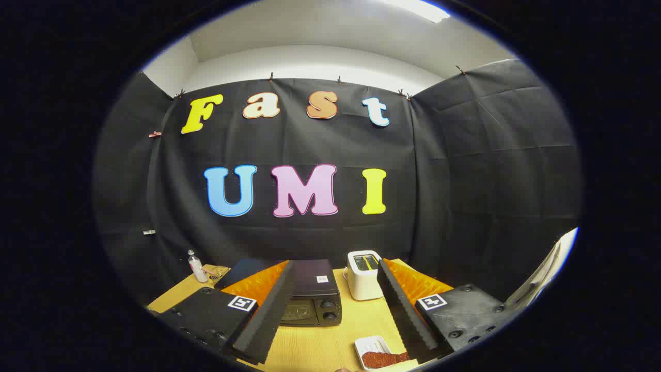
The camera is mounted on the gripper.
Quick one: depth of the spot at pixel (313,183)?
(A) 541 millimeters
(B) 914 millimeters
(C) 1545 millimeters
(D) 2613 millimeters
B
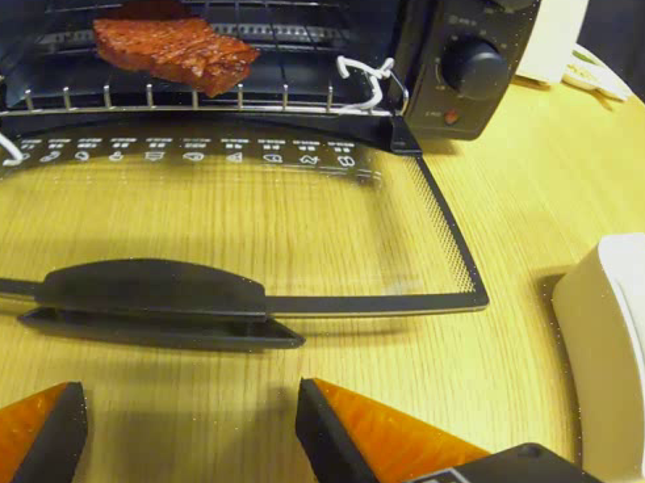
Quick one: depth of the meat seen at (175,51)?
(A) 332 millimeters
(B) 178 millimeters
B
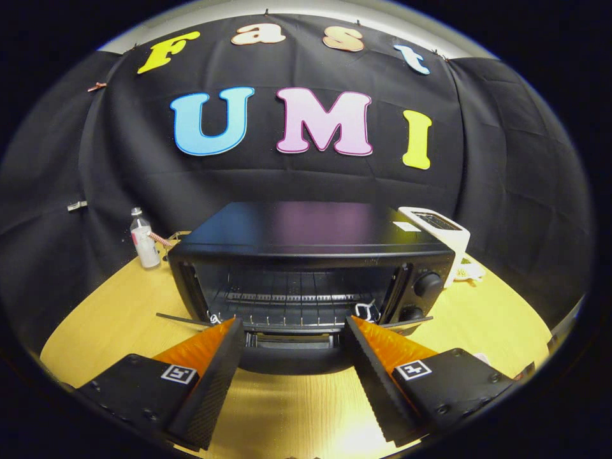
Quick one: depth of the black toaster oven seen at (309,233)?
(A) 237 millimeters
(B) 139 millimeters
A
